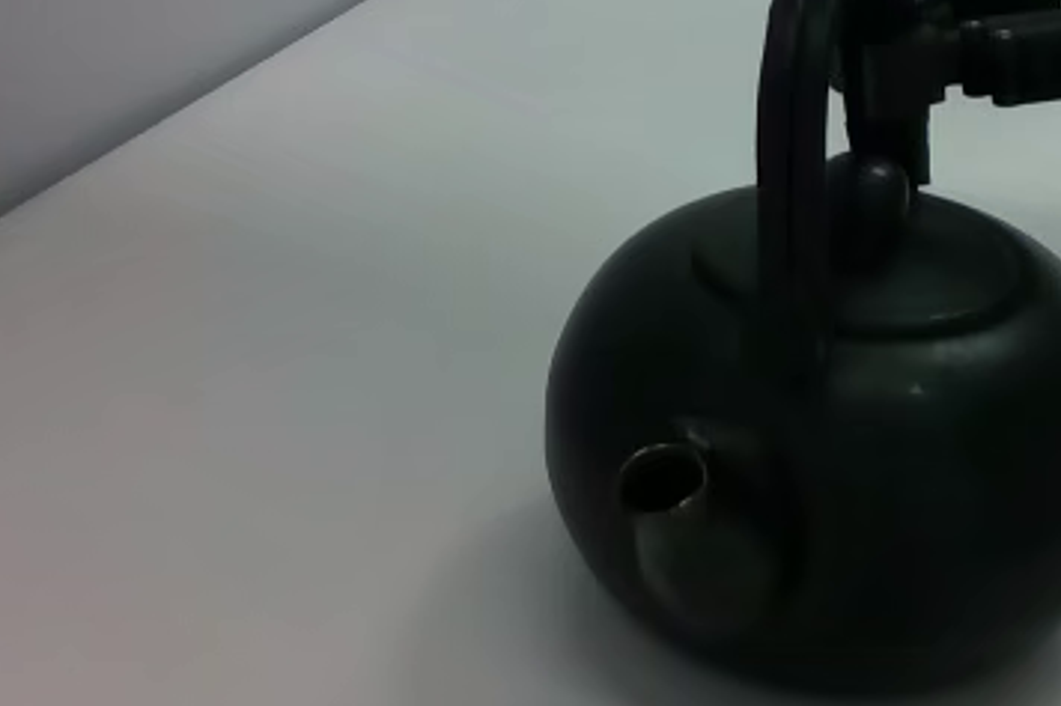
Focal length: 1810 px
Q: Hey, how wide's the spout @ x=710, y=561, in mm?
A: 23mm
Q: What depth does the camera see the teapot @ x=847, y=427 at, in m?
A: 0.358m
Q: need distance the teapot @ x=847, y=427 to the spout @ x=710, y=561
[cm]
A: 3.8cm
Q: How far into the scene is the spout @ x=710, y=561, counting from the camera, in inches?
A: 13.5in
